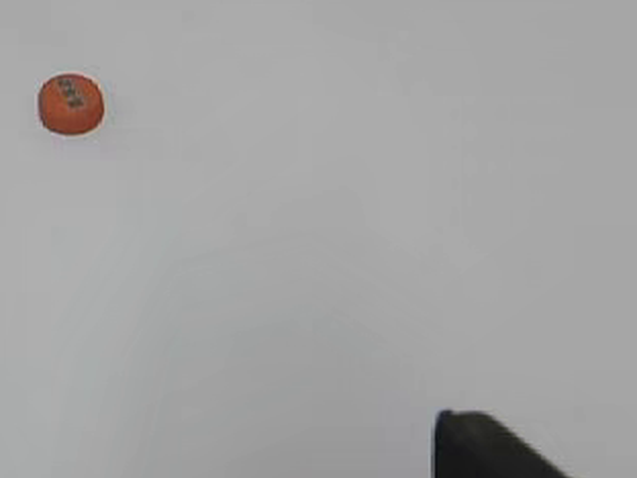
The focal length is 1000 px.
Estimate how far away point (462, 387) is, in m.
0.387
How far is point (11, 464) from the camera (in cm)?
36.2
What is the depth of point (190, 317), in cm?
40.2
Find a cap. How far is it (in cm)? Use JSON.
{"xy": [68, 105], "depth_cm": 45.6}
